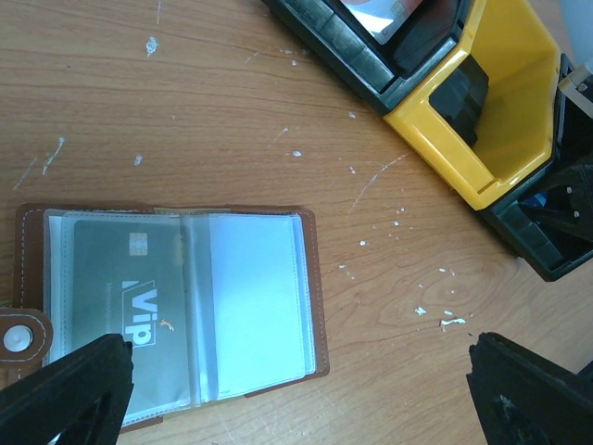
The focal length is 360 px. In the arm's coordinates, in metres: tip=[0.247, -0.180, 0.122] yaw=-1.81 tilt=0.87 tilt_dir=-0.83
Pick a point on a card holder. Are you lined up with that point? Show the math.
Card holder: at (176, 311)
Spot straight below the gripper: (186, 338)
Offset right in the picture ≈ -0.006 m
Offset up in the picture ≈ 0.013 m
Picture right, in the arm's axes = (cos(yaw), sin(yaw)) = (cos(-1.81), sin(-1.81)) = (-0.237, -0.972)
Picture up, in the arm's axes = (-sin(yaw), cos(yaw)) = (0.972, -0.237)
Move = offset right * picture right + offset up * picture up = -0.006 * (-0.237, -0.972) + 0.013 * (0.972, -0.237) = (0.014, 0.003) m
New position = tip + move = (0.247, -0.180) + (0.014, 0.003) = (0.261, -0.177) m
Distance to move = sqrt(0.014^2 + 0.003^2) = 0.014 m
Lined up (within 0.02 m)? 0.014 < 0.02, so yes
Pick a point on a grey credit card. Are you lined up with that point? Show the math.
Grey credit card: at (125, 301)
Spot straight below the gripper: (186, 338)
Offset right in the picture ≈ -0.030 m
Offset up in the picture ≈ 0.016 m
Picture right, in the arm's axes = (cos(yaw), sin(yaw)) = (cos(-1.81), sin(-1.81)) = (-0.237, -0.972)
Picture up, in the arm's axes = (-sin(yaw), cos(yaw)) = (0.972, -0.237)
Move = offset right * picture right + offset up * picture up = -0.030 * (-0.237, -0.972) + 0.016 * (0.972, -0.237) = (0.023, 0.025) m
New position = tip + move = (0.247, -0.180) + (0.023, 0.025) = (0.270, -0.155) m
Distance to move = sqrt(0.023^2 + 0.025^2) = 0.034 m
Lined up (within 0.02 m)? 0.034 >= 0.02, so no
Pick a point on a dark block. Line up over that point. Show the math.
Dark block: at (459, 93)
Spot straight below the gripper: (186, 338)
Offset right in the picture ≈ 0.243 m
Offset up in the picture ≈ 0.217 m
Picture right, in the arm's axes = (cos(yaw), sin(yaw)) = (cos(-1.81), sin(-1.81)) = (-0.237, -0.972)
Picture up, in the arm's axes = (-sin(yaw), cos(yaw)) = (0.972, -0.237)
Move = offset right * picture right + offset up * picture up = 0.243 * (-0.237, -0.972) + 0.217 * (0.972, -0.237) = (0.153, -0.288) m
New position = tip + move = (0.247, -0.180) + (0.153, -0.288) = (0.400, -0.468) m
Distance to move = sqrt(0.153^2 + (-0.288)^2) = 0.326 m
Already lined up (within 0.02 m)? 0.326 >= 0.02, so no
